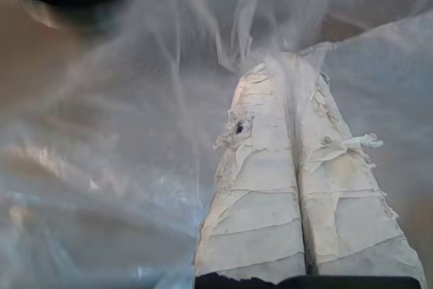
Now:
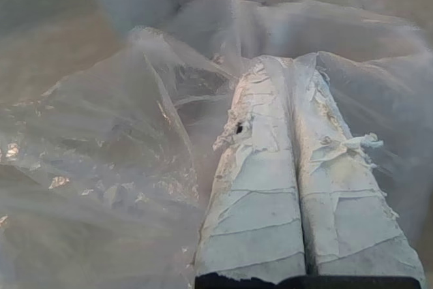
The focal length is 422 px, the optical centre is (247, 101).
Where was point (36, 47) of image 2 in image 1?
out of view
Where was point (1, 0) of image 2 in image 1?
out of view
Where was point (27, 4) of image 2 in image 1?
out of view
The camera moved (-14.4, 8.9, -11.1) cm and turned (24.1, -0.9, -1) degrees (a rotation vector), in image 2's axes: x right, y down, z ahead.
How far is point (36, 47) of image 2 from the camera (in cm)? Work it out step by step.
Match in image 1: out of view, so can't triangulate
Depth ~ 114.7 cm
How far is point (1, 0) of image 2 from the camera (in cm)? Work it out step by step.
Match in image 1: out of view, so can't triangulate
Depth ~ 130.5 cm
